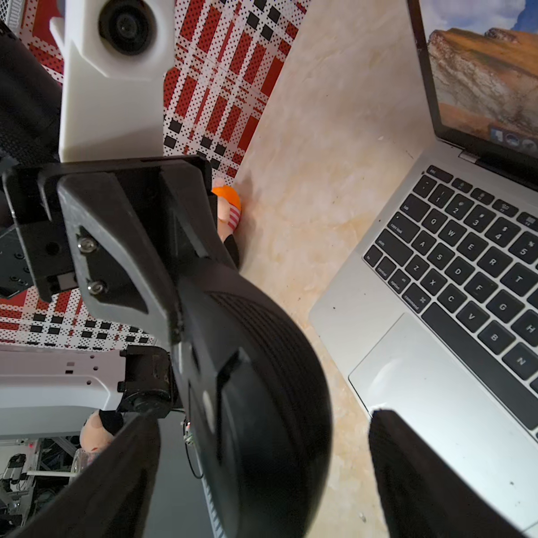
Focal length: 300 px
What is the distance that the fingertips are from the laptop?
about 8.0 inches
